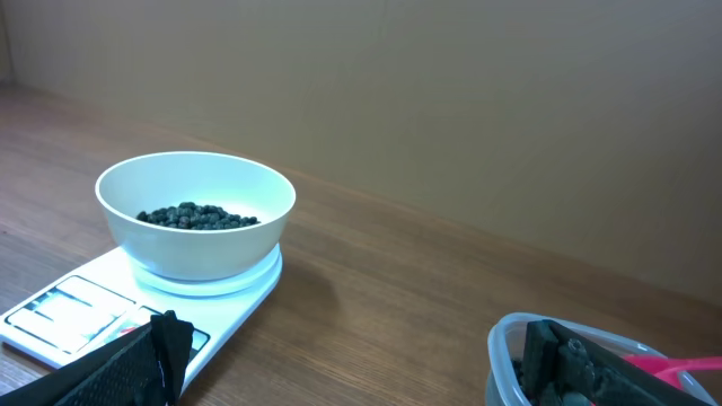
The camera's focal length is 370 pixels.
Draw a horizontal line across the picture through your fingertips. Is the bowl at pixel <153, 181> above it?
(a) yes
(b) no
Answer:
(a)
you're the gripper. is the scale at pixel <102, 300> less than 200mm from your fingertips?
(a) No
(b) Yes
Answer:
(a)
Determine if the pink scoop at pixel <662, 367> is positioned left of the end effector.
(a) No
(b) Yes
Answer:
(a)
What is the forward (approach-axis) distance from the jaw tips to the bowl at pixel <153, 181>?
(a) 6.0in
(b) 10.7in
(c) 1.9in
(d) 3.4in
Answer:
(b)
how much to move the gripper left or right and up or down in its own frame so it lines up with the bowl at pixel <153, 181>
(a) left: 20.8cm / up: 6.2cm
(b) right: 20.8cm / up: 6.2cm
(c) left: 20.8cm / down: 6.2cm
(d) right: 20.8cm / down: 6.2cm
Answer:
(c)
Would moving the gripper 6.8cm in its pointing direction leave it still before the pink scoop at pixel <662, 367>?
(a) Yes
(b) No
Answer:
(a)
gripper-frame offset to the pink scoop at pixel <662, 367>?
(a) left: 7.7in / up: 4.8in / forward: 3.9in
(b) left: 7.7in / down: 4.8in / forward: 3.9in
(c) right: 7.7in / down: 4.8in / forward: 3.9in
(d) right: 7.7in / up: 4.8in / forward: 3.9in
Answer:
(c)
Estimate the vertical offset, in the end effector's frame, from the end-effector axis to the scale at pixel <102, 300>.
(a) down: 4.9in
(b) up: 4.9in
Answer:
(a)
